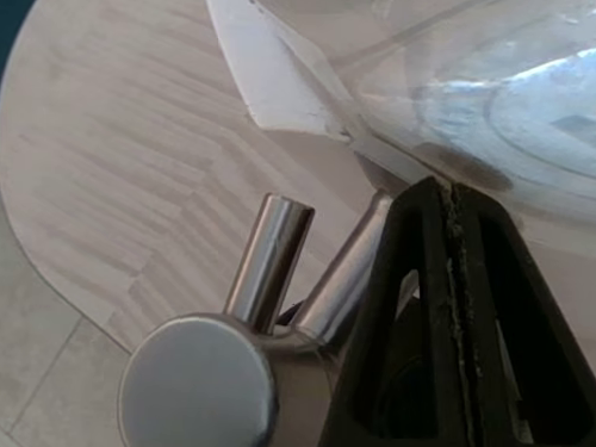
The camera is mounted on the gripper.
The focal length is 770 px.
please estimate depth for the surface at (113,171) About 0.46 metres
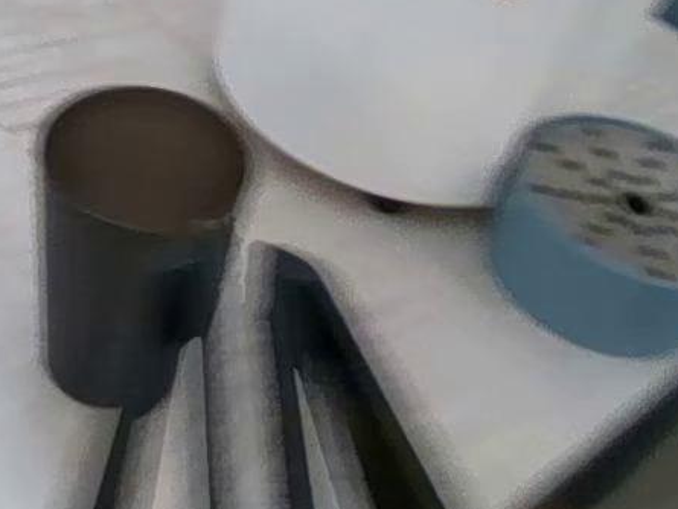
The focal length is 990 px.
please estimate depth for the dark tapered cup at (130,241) About 0.33 metres
